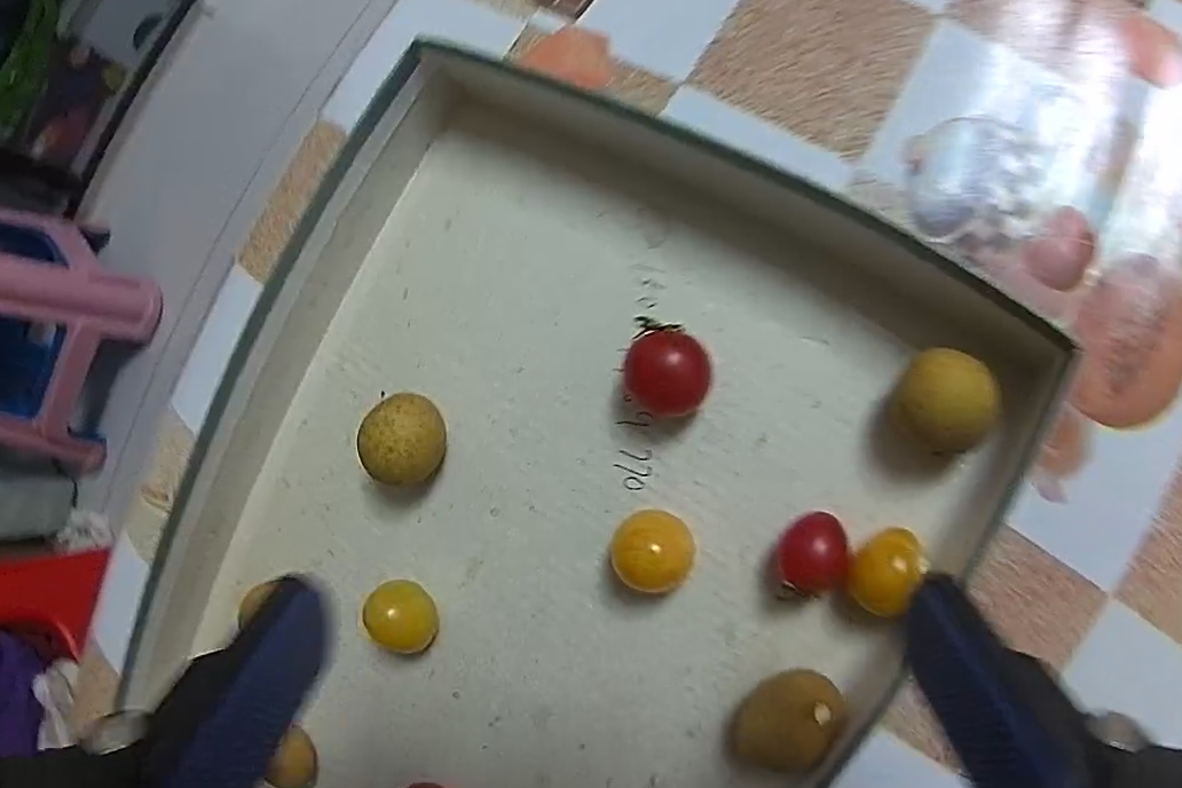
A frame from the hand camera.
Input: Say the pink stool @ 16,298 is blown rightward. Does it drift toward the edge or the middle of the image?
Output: The middle
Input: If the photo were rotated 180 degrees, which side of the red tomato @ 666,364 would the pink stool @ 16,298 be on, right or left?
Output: Right
